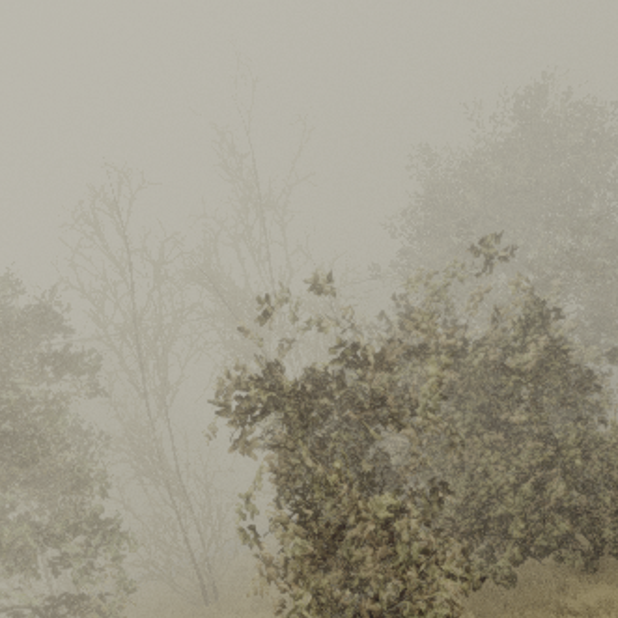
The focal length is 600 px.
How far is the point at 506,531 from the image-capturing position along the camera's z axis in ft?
34.2

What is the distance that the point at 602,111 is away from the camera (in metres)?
23.7

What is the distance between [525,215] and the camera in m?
24.2

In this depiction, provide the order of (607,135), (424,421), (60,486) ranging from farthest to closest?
(607,135)
(60,486)
(424,421)

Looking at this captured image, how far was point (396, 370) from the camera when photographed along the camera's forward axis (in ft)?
26.7

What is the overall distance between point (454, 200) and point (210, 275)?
35.7ft

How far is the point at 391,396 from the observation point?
745 centimetres

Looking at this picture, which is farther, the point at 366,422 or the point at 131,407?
the point at 131,407

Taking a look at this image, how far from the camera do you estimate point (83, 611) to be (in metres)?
12.3

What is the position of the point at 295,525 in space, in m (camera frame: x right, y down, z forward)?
(-0.16, 2.50, 6.52)

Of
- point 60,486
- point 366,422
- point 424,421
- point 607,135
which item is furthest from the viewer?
point 607,135

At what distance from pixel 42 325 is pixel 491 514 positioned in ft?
37.5

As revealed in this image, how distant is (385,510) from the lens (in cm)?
674

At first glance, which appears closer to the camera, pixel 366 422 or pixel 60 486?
pixel 366 422

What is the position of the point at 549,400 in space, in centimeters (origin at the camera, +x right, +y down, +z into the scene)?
(428, 174, 1088)

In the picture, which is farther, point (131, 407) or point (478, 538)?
point (131, 407)

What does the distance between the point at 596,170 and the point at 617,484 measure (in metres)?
17.0

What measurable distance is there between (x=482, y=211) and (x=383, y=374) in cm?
1806

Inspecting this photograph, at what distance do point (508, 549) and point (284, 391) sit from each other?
572 cm

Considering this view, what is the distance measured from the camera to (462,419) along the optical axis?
1044 centimetres

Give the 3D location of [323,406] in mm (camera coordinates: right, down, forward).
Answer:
(183, 1403, 8156)

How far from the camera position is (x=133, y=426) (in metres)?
18.1
